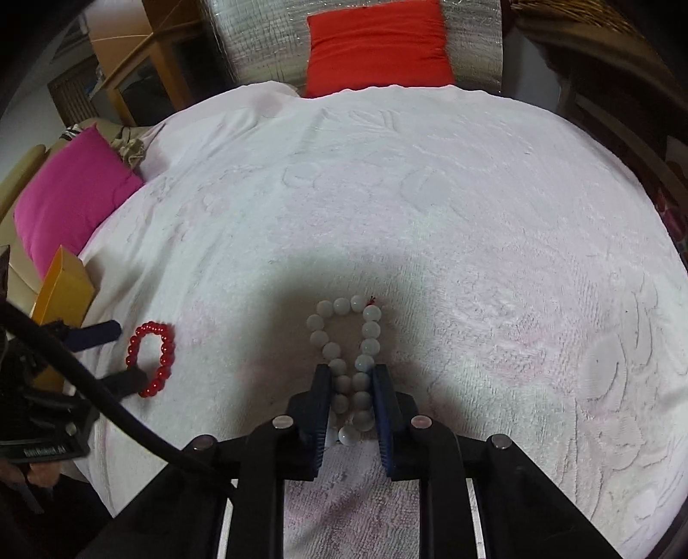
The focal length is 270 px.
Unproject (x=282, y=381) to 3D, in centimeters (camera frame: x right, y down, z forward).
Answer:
(-3.5, 4.2, 13.3)

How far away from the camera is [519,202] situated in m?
0.174

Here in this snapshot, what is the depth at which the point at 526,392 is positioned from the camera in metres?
0.107

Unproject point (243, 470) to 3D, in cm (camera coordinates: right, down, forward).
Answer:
(-2.8, 4.4, 5.6)

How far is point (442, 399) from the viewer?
114mm

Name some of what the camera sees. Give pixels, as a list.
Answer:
- red cushion [378,47]
- pink cushion [65,198]
- white bead bracelet [345,344]

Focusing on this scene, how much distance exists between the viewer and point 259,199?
22.2 centimetres

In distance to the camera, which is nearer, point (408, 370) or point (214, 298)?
point (408, 370)

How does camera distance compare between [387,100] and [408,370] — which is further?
[387,100]

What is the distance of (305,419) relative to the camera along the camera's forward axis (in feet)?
0.272

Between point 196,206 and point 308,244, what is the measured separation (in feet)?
0.585

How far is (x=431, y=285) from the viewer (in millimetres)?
148

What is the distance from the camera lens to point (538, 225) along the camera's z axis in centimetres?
15.9

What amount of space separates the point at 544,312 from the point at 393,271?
0.098 meters

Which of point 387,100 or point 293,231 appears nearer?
point 293,231

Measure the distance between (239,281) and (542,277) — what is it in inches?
8.14

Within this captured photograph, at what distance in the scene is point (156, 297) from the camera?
19.3 cm

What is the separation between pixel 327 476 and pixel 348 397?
4.0 cm
